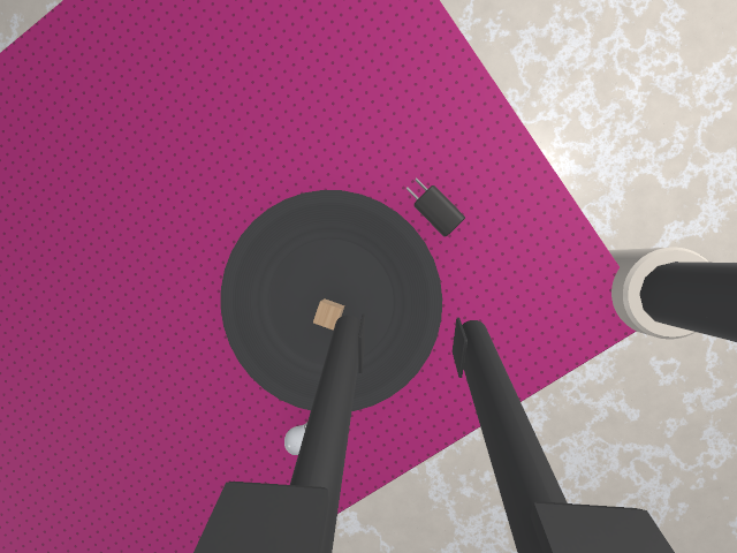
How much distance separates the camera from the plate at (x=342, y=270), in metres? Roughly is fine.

approximately 0.36 metres

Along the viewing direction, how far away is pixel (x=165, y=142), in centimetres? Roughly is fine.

approximately 37 centimetres

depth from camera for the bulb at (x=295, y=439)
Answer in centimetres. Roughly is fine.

approximately 35 centimetres

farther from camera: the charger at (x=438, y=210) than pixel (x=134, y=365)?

no

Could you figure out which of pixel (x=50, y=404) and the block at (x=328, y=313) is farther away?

pixel (x=50, y=404)

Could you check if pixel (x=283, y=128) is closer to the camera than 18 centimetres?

no

